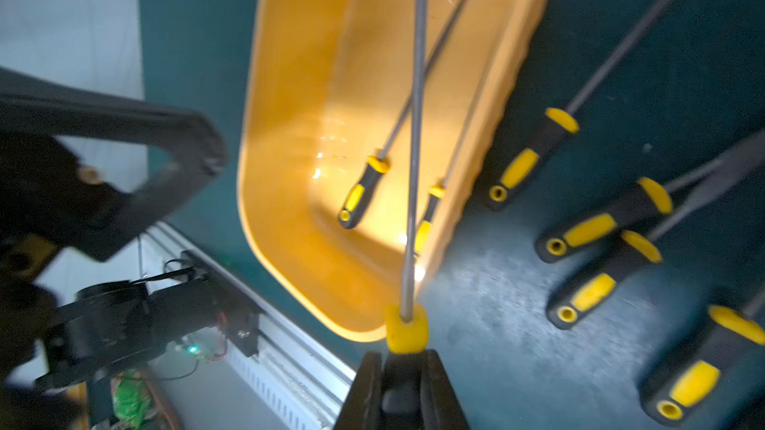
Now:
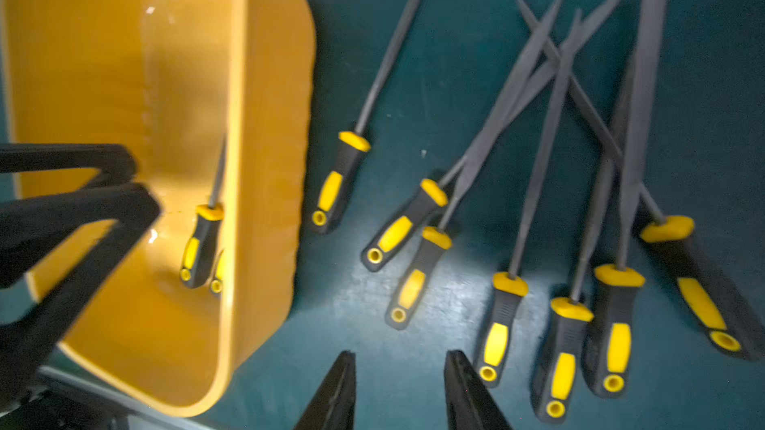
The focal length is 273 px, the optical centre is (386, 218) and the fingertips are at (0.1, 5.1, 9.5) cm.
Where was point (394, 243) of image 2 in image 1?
[584, 240]
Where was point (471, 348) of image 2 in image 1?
[639, 374]
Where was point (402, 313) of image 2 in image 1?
[573, 313]
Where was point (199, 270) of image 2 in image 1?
[357, 215]
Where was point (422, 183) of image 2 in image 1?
[640, 182]
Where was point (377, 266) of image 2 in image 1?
[554, 258]
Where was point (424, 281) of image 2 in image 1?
[610, 288]
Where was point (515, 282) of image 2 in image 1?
[750, 325]
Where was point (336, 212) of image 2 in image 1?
[516, 191]
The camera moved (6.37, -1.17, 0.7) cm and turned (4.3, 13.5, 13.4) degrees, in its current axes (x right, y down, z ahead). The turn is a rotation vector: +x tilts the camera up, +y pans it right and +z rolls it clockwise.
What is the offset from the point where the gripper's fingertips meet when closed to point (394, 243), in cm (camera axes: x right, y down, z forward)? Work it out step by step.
In image 1: (584, 240)
Lens distortion: small
With the camera's turn undone = (584, 240) rotated by (-4.3, -13.5, -13.4) degrees = (502, 223)
Shift in x = 502 − 394 = 108 px
Pixels from centre = 502 − 386 = 116 px
Depth = (focal length × move right − pixels from centre × move ahead) ÷ shift = (273 × 6.37 − 116 × 0.7) ÷ 108 = (1739.01 − 81.2) ÷ 108 = 1657.81 ÷ 108 = 15.4 cm
Right of the camera = (x − centre x) × depth ÷ focal length = (394 − 386) × 15.4 ÷ 273 = 0.5 cm
Down from the camera = (y − centre y) × depth ÷ focal length = (243 − 218) × 15.4 ÷ 273 = 1.4 cm
Offset = (right, down, depth) − fingertips = (0.5, 1.4, 15.4) − (0.1, 5.1, 9.5) = (0.4, -3.7, 5.9) cm
Between the fingers? no
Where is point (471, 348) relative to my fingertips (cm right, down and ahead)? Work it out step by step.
In image 1: (639, 374)
Lens distortion: small
With the camera's turn undone = (639, 374) rotated by (-4.3, -13.5, -13.4) degrees = (571, 324)
Shift in x = 571 − 471 = 100 px
Pixels from centre = 571 − 386 = 185 px
Depth = (focal length × move right − pixels from centre × move ahead) ÷ shift = (273 × 6.37 − 185 × 0.7) ÷ 100 = (1739.01 − 129.5) ÷ 100 = 1609.51 ÷ 100 = 16.1 cm
Right of the camera ≈ 5.0 cm
Down from the camera ≈ 7.2 cm
Offset = (right, down, depth) − fingertips = (5.0, 7.2, 16.1) − (0.1, 5.1, 9.5) = (4.9, 2.1, 6.6) cm
Between the fingers? no
